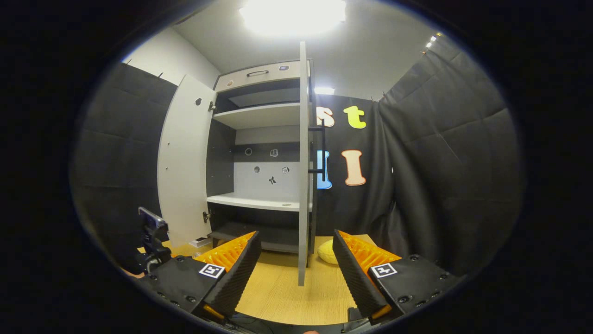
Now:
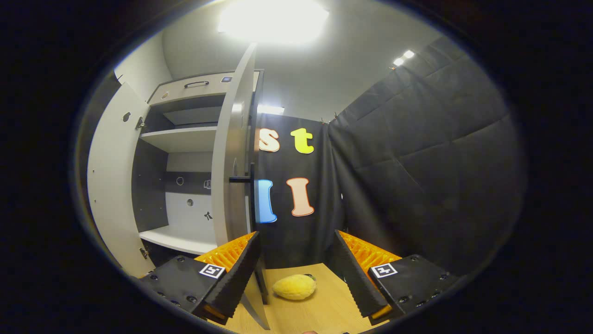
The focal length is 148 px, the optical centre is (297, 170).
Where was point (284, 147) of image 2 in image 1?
[339, 122]
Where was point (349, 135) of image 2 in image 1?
[398, 112]
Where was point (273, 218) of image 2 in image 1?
[328, 185]
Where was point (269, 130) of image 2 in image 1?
[324, 107]
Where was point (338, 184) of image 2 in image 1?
[389, 156]
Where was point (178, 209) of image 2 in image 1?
[245, 176]
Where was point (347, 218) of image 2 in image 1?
[395, 189]
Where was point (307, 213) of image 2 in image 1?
[359, 183]
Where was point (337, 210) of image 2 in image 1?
[387, 181]
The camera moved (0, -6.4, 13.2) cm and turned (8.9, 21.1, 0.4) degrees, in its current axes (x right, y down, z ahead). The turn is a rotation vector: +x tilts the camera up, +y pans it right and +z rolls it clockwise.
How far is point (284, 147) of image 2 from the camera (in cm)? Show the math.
Match in image 1: (339, 122)
Lens distortion: too large to triangulate
Depth ≈ 116.4 cm
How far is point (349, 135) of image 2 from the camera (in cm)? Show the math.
Match in image 1: (398, 112)
Lens distortion: too large to triangulate
Depth ≈ 113.7 cm
